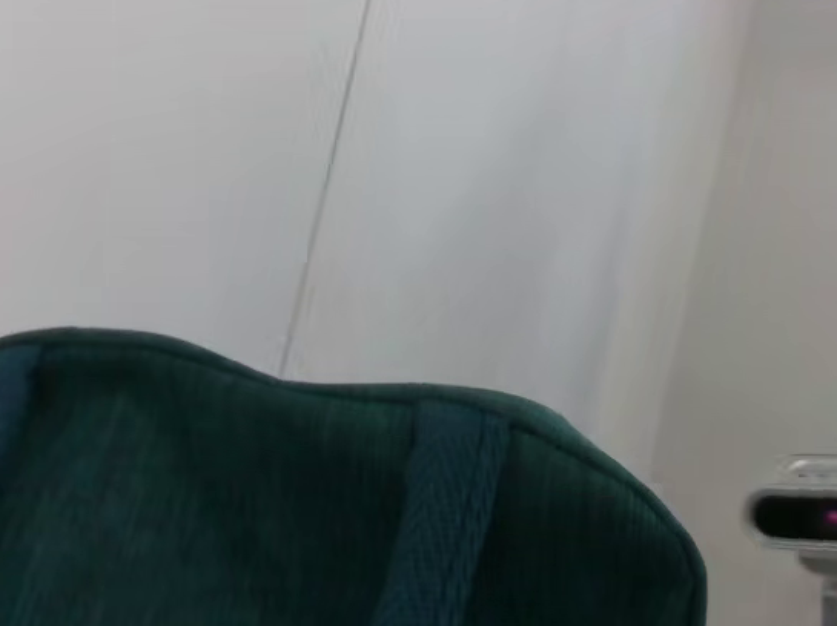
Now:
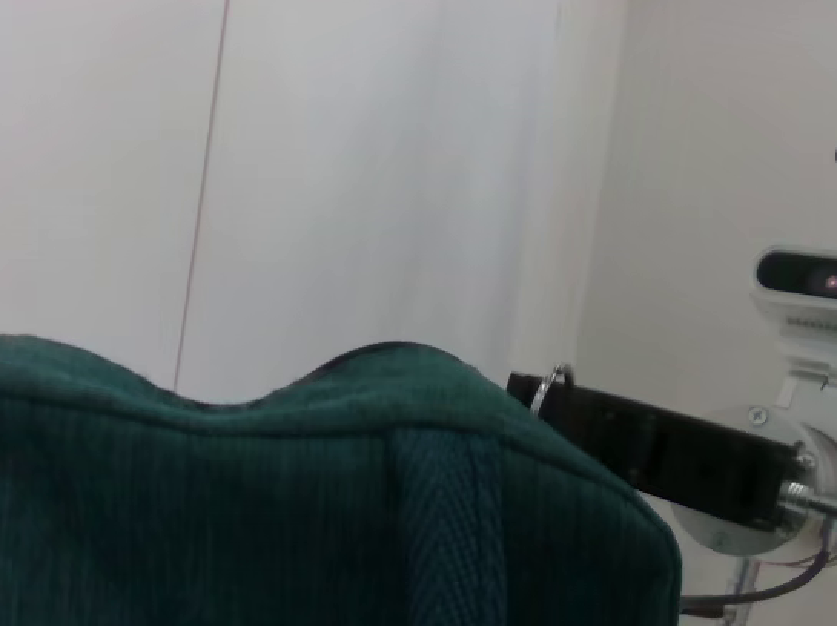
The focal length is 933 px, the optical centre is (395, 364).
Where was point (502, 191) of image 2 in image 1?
[596, 266]
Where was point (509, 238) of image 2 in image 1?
[599, 313]
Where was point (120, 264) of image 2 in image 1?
[231, 312]
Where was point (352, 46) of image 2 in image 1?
[462, 121]
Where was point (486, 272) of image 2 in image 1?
[573, 345]
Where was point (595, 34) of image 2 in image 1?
[699, 119]
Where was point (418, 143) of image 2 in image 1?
[517, 215]
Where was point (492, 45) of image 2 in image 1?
[596, 125]
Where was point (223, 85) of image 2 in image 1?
[340, 151]
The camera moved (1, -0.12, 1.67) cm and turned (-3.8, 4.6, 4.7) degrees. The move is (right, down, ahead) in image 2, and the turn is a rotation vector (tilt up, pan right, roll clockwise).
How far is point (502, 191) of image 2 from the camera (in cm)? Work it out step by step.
Match in image 1: (596, 266)
Lens distortion: small
With the camera's turn undone = (596, 266) rotated by (3.8, -4.6, -4.7) degrees = (509, 192)
Disparity in x = 509 − 502 = 7 px, too small to triangulate
Depth ≈ 119.3 cm
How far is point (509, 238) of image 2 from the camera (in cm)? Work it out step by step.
Match in image 1: (599, 313)
Lens distortion: small
With the camera's turn undone = (599, 313) rotated by (3.8, -4.6, -4.7) degrees = (515, 238)
Disparity in x = 515 − 509 = 6 px, too small to triangulate
Depth ≈ 123.8 cm
